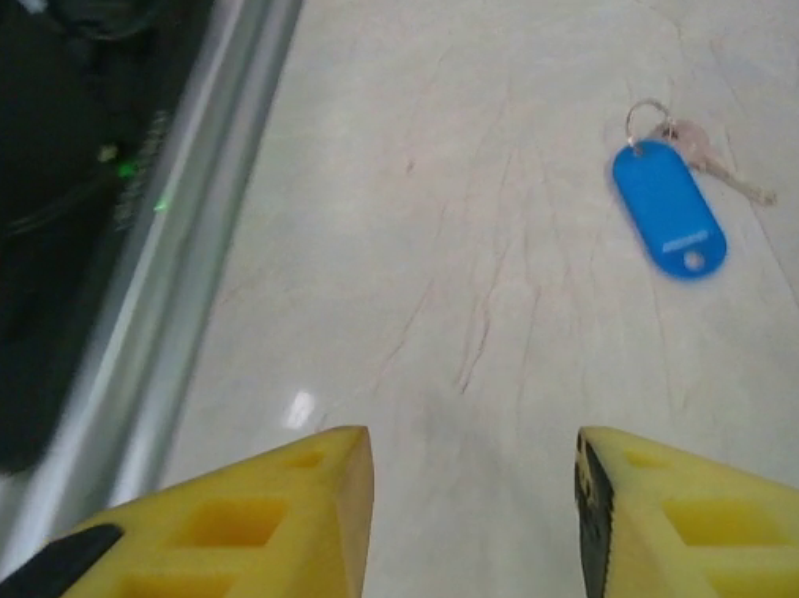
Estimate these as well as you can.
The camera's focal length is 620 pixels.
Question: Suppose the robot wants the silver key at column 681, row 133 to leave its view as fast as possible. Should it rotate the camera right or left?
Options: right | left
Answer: left

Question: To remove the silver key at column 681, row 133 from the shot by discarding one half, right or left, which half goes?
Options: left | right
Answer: right

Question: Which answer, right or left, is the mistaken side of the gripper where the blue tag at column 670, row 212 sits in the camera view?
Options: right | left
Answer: left

